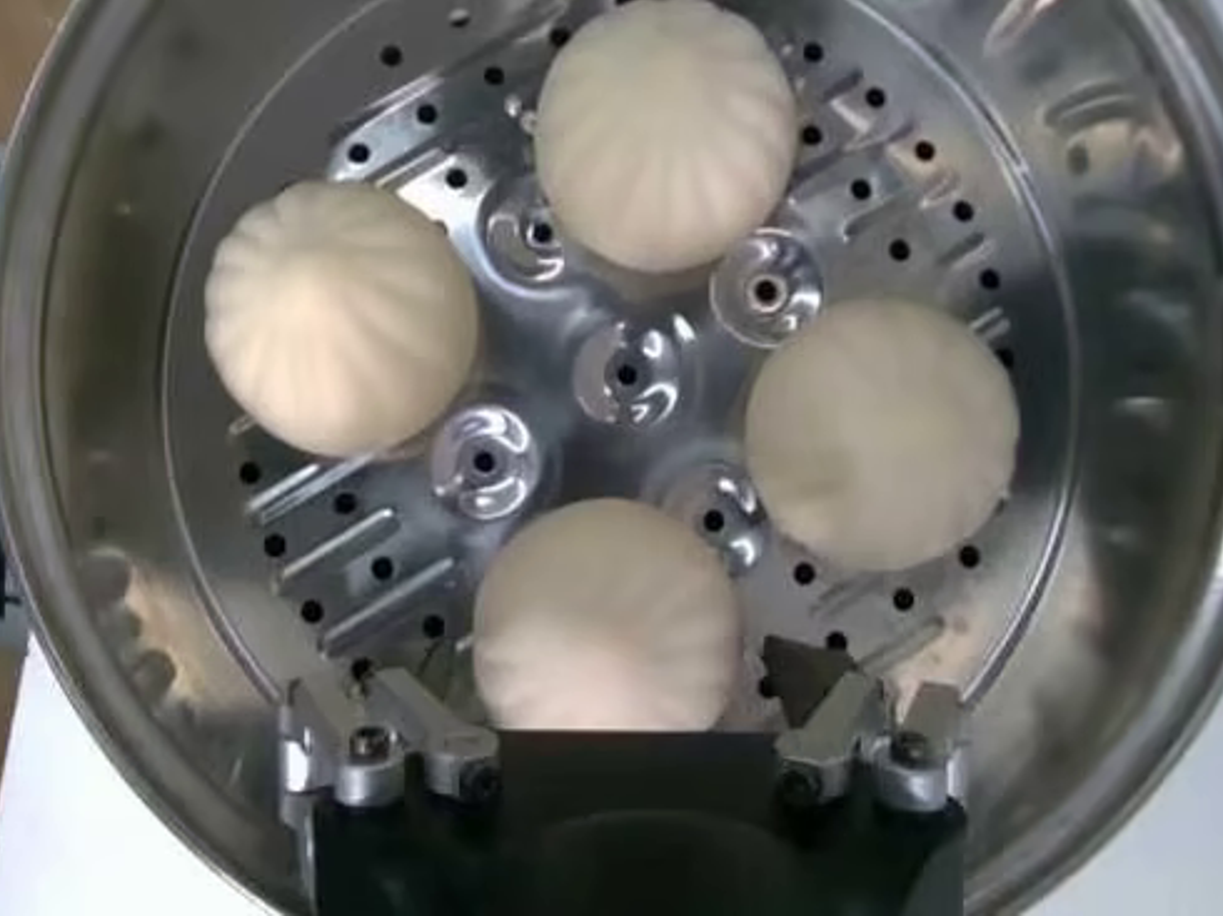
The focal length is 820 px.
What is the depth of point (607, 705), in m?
0.225
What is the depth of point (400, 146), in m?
0.260
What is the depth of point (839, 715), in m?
0.165
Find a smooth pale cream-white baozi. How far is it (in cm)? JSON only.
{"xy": [340, 295], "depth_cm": 20.5}
